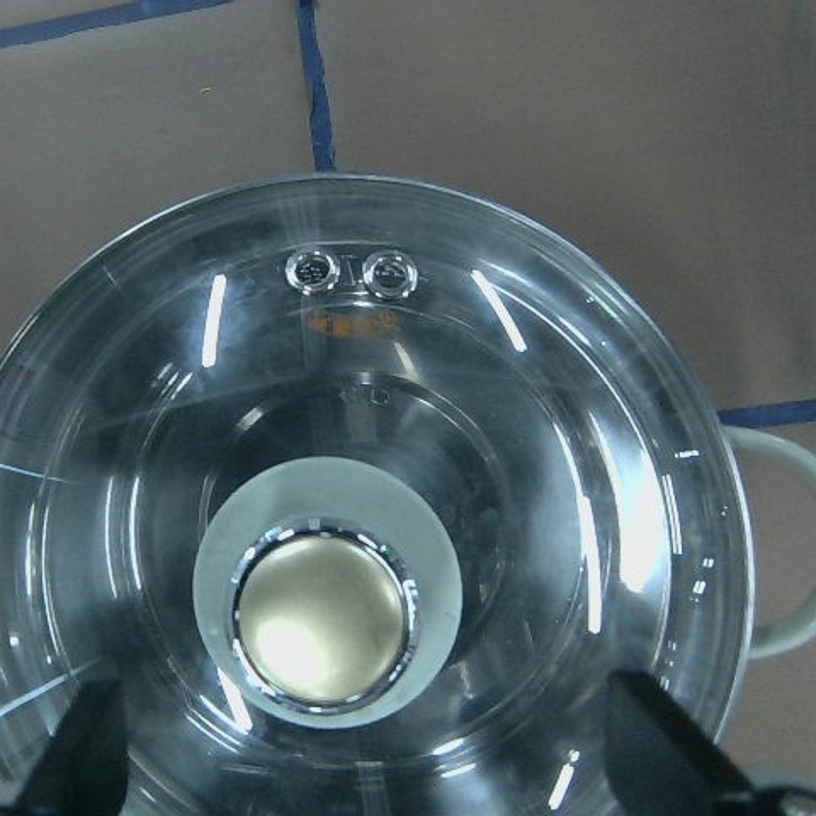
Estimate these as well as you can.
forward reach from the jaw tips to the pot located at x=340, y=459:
5.6 centimetres
